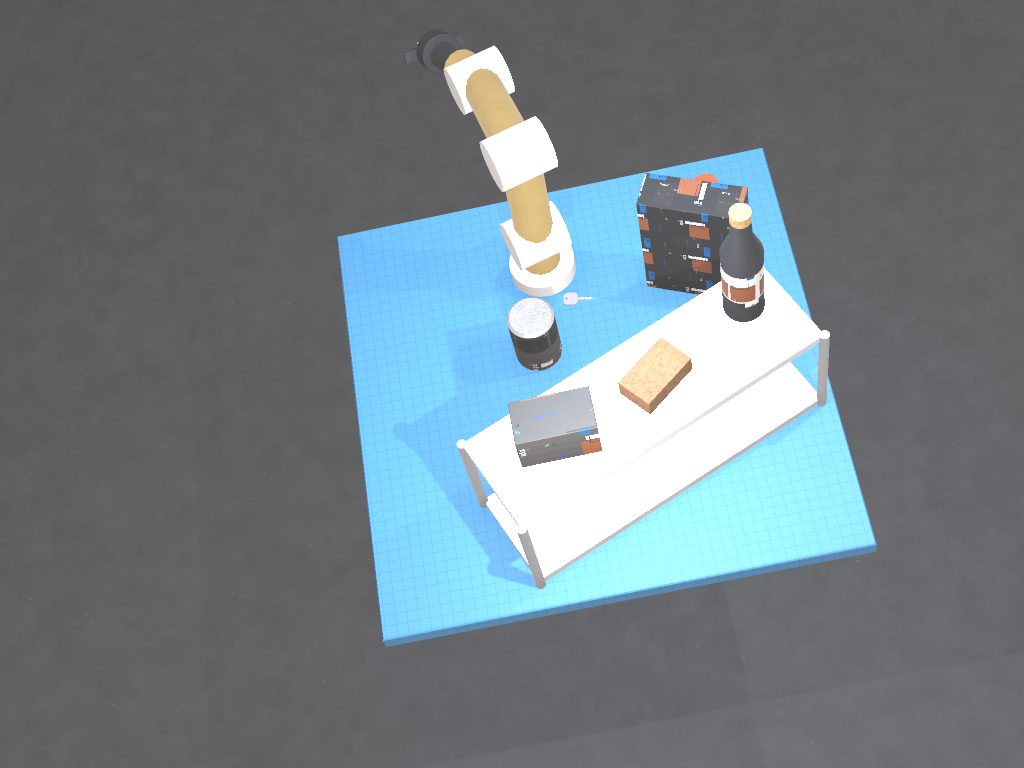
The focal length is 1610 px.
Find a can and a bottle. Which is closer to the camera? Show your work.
Can: at (534, 333), depth ≈ 245.0 cm
Bottle: at (742, 267), depth ≈ 217.8 cm
Depths: 217.8 < 245.0
Closer: bottle
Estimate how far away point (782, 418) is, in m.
2.426
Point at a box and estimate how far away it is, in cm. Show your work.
Location: (554, 427)
Opposite edges: (513, 435), (595, 418)
Size in the image = sqrt((595 - 513)^2 + (435 - 418)^2) = 84 px
Physical size ≈ 11.4 cm
Distance = focal length * physical size / size in the image = 1610 * 11.4 / 84 = 218.5 cm
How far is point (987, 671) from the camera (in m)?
2.884
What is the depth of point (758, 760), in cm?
286.7
